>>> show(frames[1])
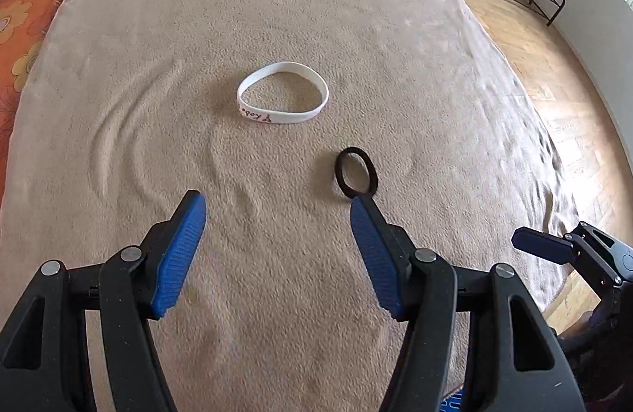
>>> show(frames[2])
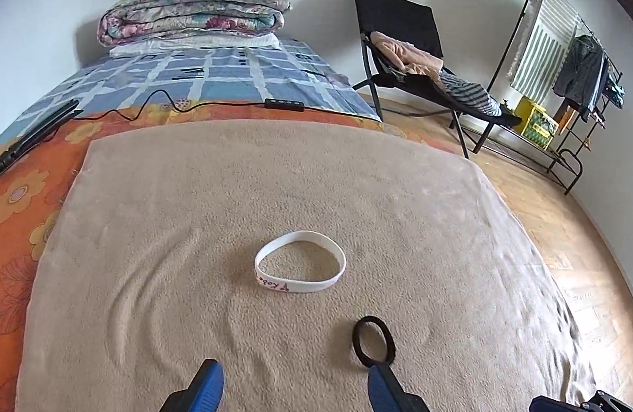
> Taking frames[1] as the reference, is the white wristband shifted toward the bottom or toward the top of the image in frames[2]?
Toward the bottom.
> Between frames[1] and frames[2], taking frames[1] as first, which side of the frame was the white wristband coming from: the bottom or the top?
The top.
